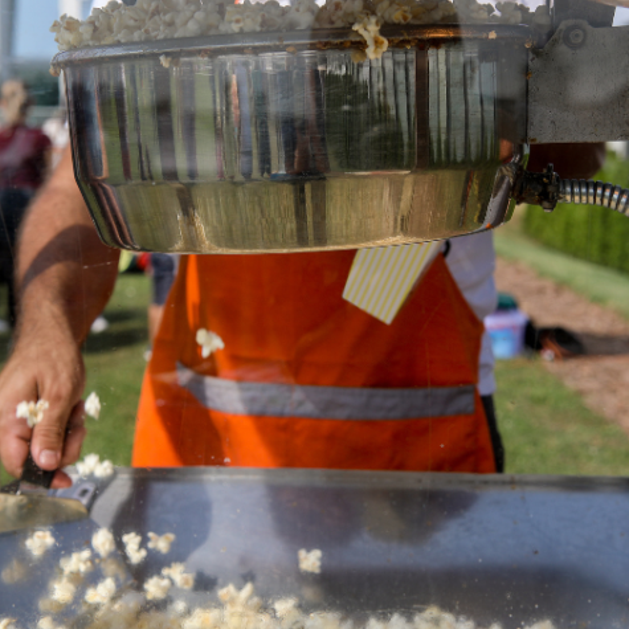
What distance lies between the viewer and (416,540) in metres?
0.94

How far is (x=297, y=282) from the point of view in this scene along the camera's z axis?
111 cm

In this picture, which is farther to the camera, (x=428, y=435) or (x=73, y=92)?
(x=428, y=435)

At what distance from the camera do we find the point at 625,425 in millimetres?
3301

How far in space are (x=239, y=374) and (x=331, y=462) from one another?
192 mm

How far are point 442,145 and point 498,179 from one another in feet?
0.23

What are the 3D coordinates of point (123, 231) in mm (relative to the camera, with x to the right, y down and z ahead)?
(-144, -63, 580)

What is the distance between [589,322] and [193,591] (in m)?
1.78

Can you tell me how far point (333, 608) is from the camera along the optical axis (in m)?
0.84

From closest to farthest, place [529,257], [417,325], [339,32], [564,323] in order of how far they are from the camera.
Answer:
[339,32] → [417,325] → [529,257] → [564,323]

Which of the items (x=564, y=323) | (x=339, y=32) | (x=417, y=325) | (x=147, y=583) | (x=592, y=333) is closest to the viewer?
(x=339, y=32)

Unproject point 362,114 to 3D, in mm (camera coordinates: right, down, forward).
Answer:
(31, -132, 512)

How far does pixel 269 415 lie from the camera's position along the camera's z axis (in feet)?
3.72

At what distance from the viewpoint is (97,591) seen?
2.85 ft

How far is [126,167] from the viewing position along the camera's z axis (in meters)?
0.54

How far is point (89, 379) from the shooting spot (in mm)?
999

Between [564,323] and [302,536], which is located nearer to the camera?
[302,536]

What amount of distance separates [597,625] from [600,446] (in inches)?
94.1

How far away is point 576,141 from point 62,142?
64cm

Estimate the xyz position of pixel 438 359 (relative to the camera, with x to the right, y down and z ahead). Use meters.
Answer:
(0.18, 0.07, 1.13)

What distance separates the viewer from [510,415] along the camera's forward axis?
6.67 feet

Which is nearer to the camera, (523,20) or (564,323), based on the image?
(523,20)

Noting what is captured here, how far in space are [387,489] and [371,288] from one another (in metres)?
0.28
